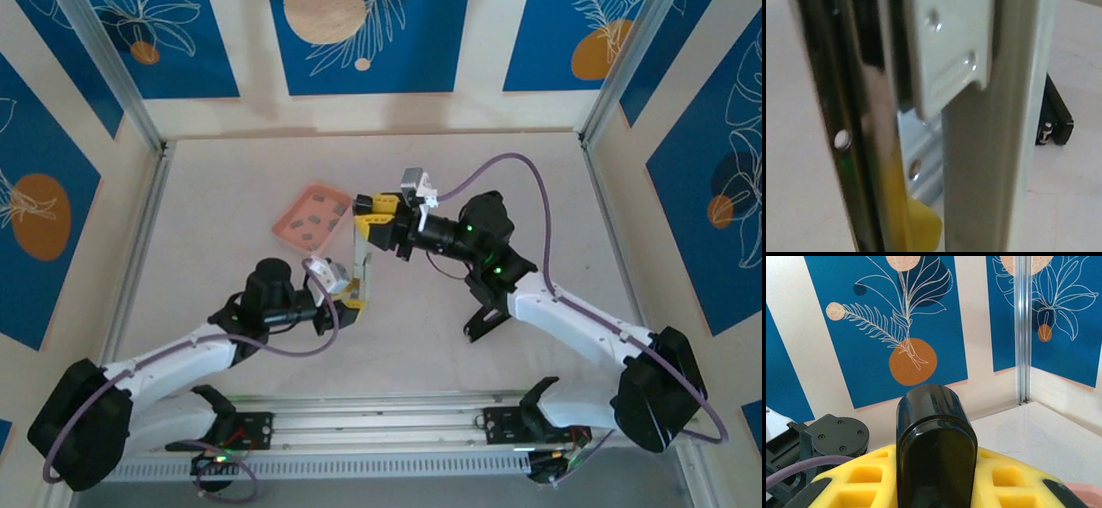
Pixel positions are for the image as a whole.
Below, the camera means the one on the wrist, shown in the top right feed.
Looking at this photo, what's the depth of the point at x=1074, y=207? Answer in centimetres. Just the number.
28.1
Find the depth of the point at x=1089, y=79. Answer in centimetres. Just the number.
41.8
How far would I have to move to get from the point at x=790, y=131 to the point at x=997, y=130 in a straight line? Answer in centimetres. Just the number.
28.3
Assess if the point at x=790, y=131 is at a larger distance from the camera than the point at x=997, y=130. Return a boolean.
True
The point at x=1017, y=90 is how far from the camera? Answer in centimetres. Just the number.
6.5
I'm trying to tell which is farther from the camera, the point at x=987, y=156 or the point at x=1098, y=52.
point at x=1098, y=52
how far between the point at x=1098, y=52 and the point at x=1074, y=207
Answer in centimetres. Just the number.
27.1
